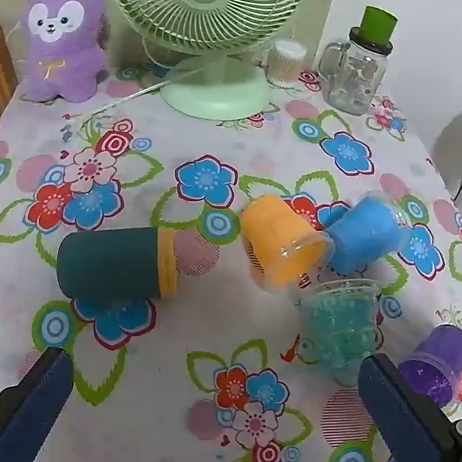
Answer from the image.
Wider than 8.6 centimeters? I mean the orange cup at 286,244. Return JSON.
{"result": false}

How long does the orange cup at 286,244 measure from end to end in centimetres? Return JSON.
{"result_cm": 9.1}

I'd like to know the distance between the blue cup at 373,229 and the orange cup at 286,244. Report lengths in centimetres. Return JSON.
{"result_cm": 10.5}

